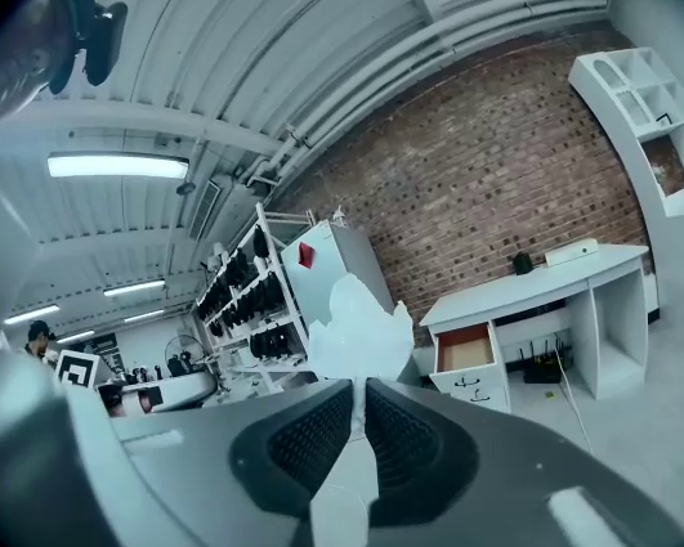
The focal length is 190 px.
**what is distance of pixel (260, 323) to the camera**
82.4 in

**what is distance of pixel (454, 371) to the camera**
29.6 in

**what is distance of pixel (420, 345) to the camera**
63.3 in

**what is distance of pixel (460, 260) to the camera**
52.9 in

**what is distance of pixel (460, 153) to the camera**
48.6 in

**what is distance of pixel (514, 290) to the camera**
31.8 in

